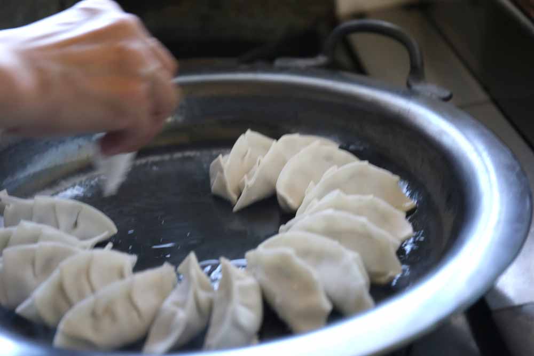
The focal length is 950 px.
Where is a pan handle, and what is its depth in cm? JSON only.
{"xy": [375, 29], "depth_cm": 82.4}
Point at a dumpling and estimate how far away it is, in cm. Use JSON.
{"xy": [363, 210], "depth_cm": 70.3}
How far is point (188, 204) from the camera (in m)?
0.76
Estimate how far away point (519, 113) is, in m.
0.87
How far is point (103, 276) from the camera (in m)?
0.66
